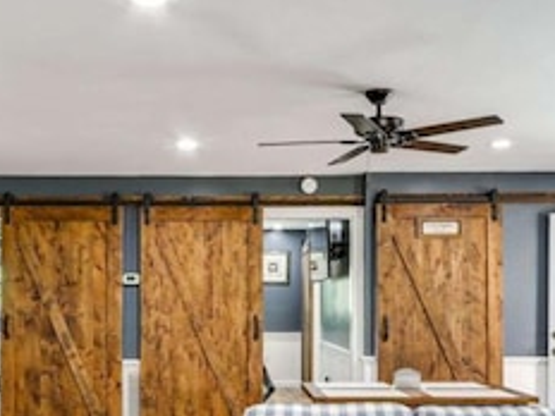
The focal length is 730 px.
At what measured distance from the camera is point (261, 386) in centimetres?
616

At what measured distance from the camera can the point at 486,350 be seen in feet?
19.8

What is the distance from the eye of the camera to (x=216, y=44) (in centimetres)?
328

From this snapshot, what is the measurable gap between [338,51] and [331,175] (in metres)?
2.93

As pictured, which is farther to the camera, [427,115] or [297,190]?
[297,190]

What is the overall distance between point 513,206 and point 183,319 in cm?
297

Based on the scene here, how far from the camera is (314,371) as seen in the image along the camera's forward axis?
863cm

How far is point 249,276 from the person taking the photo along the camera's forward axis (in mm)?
6224

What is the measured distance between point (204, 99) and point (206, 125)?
1.91 feet

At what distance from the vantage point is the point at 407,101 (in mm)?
4194

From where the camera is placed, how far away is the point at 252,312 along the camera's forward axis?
6.17 metres

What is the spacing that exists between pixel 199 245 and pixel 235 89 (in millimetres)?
2546

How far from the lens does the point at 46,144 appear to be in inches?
205

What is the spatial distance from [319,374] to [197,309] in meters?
2.74

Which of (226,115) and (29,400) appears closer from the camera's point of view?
(226,115)

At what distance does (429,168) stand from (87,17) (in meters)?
3.65

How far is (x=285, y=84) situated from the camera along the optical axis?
3852 millimetres

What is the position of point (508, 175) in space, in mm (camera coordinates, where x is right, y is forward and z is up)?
(1949, 6291, 242)

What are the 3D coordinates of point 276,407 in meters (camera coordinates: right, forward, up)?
(-0.01, 2.84, -0.81)

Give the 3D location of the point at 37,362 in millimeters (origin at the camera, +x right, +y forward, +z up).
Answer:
(-2077, 6123, -1341)

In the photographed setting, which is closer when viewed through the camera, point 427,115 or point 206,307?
point 427,115
